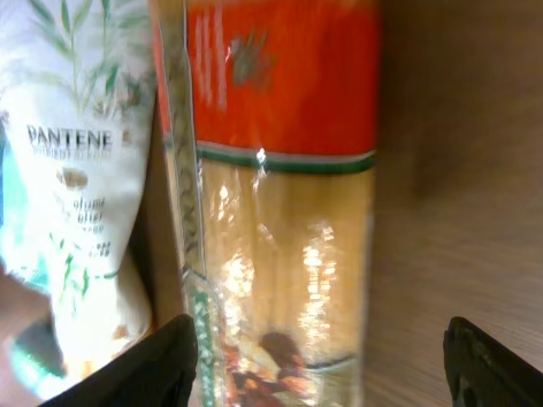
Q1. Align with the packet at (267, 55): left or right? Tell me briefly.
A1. Left, judging by the image.

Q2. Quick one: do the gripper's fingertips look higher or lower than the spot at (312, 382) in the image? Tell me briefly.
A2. The gripper's fingertips are higher in the image.

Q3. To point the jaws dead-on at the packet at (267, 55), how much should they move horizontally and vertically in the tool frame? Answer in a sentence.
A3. Move 14 mm to the left and 64 mm up.

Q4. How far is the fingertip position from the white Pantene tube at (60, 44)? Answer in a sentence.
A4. It's 148 mm.

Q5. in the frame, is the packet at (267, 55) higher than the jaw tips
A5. Yes.

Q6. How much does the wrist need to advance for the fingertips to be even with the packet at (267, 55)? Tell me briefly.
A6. Approx. 39 mm.

